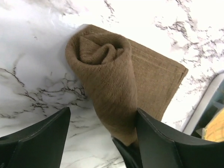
Query: how far do I still have to push forward to be even with the dark brown napkin @ (107, 72)
Answer in inches. Leave out the unit.
Result: 0.3
Query: Could you tell me how far to the left or right the dark brown napkin @ (107, 72) is from the fingers, in inches?
Result: right: 0.2
